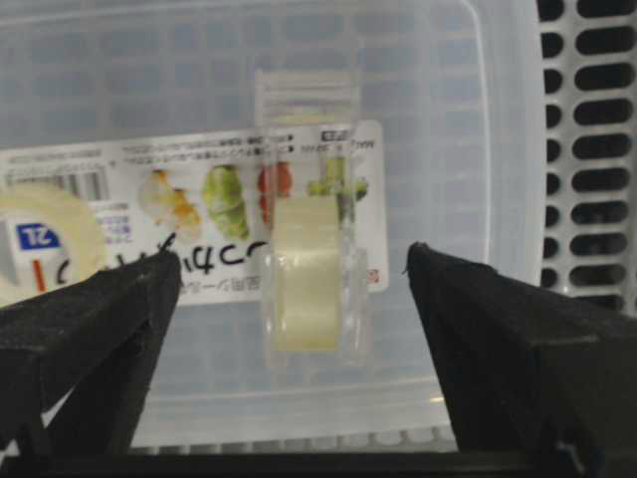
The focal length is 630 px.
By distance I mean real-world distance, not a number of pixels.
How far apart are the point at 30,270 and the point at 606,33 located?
0.24 metres

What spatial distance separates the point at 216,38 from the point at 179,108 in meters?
0.02

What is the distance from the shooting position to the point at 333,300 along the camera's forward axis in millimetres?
161

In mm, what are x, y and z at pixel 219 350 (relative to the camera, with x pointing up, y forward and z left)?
(-37, 206, 29)

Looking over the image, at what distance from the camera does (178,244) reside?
0.640ft

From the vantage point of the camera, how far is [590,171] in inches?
10.87

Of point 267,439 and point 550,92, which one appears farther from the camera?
point 550,92

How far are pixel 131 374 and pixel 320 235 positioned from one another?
2.22 inches

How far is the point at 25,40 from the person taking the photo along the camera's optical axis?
0.18 meters

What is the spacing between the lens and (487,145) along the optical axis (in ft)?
0.62

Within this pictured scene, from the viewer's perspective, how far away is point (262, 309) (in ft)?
0.67

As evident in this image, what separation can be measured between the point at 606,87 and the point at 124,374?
0.23 m

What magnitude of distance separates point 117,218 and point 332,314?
7.5cm

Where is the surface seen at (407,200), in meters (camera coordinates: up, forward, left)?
(0.011, 0.194, -0.031)

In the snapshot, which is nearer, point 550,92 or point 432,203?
point 432,203

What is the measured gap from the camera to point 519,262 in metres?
0.20

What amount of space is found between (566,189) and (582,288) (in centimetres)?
4.8

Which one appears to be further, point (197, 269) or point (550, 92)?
point (550, 92)

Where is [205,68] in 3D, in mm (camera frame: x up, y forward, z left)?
(49, 184, 29)

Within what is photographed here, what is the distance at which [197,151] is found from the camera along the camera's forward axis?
0.619ft

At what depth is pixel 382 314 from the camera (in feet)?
0.67
